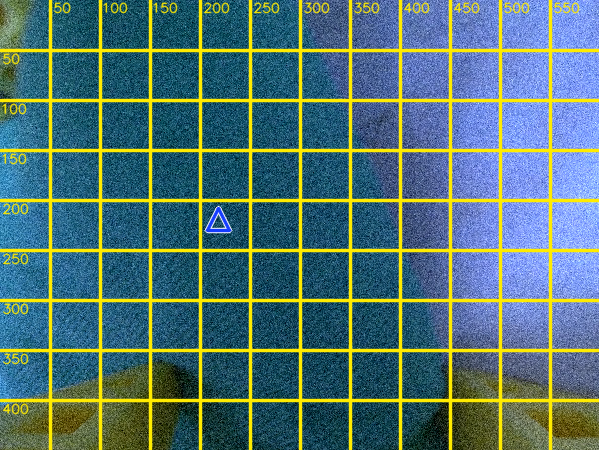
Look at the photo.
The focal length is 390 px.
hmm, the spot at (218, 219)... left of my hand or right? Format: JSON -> {"result": "left"}
